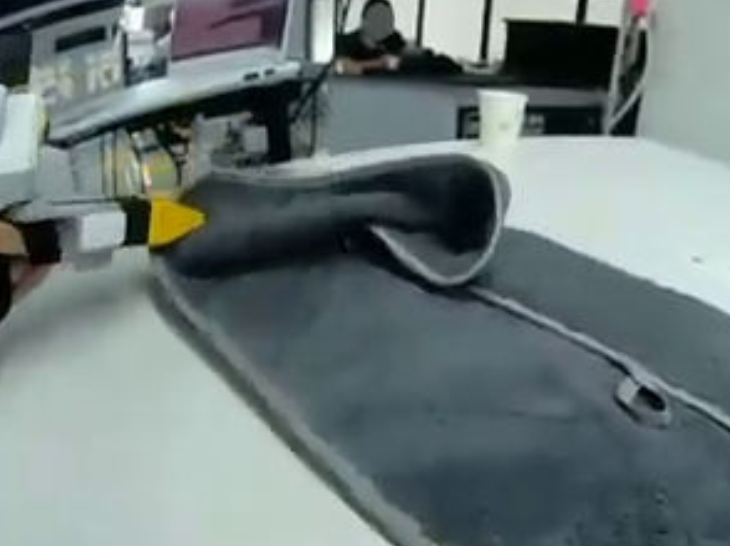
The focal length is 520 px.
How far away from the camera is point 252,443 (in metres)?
0.208

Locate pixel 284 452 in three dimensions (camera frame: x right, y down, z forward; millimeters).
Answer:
(-34, 70, 201)

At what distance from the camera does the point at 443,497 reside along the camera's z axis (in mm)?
168

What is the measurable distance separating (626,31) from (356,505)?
277.2 cm

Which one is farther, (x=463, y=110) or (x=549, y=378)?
(x=463, y=110)

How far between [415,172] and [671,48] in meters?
2.596

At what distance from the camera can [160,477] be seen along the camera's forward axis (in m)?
0.191

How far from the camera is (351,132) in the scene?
2.779 meters

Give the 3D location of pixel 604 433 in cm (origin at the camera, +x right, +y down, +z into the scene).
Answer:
(9.6, 6.3, 18.9)

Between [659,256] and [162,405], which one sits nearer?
[162,405]

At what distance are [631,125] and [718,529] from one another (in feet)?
9.091

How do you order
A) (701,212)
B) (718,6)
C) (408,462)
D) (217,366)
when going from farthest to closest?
(718,6) → (701,212) → (217,366) → (408,462)

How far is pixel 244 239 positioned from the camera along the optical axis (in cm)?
34.4

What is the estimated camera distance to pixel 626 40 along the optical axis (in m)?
2.269

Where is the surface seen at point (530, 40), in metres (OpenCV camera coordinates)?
(1.052, -1.703, 3.375)

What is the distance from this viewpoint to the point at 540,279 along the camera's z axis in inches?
12.30

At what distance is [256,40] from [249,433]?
1.564 ft

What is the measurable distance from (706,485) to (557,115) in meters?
2.520

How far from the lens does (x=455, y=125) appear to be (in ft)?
7.080

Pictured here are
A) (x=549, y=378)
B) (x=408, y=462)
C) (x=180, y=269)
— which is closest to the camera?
(x=408, y=462)

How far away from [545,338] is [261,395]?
0.469 ft

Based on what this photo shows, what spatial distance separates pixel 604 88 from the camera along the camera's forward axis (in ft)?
8.259

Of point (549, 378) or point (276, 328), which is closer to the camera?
point (549, 378)
